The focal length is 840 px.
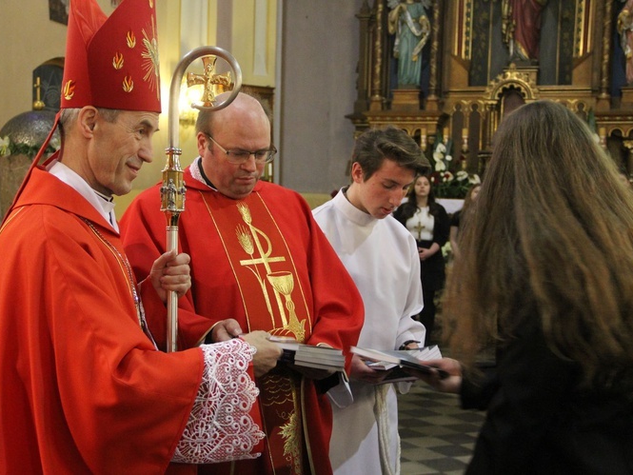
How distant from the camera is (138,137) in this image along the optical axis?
2.21m

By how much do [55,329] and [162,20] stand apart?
7.07 meters

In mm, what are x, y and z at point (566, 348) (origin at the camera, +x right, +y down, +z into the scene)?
(480, 214, 1624)

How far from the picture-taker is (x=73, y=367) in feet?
6.28

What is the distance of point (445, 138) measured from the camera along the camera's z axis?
39.0ft

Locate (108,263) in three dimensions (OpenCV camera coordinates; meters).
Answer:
(-0.53, 0.07, 2.13)

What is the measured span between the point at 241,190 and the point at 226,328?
565 millimetres

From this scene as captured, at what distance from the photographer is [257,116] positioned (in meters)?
2.78

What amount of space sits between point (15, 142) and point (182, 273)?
3.56m

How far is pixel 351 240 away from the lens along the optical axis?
131 inches

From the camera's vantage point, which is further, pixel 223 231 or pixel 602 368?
pixel 223 231

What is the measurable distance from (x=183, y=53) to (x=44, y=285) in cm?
720

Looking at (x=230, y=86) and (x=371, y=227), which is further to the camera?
(x=371, y=227)

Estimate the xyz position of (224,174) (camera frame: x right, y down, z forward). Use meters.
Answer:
(-0.31, -0.21, 2.83)

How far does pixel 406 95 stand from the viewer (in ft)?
39.7

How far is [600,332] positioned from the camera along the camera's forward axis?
161 centimetres

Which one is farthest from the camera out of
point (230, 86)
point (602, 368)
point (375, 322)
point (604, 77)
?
point (604, 77)

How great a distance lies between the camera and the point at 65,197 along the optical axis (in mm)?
2092

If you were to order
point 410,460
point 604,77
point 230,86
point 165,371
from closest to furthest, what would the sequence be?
point 165,371 → point 230,86 → point 410,460 → point 604,77

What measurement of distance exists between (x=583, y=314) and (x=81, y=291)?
110 cm

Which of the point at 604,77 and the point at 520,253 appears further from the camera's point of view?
the point at 604,77

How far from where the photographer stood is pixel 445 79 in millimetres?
12155

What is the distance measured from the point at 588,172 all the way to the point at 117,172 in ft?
3.79
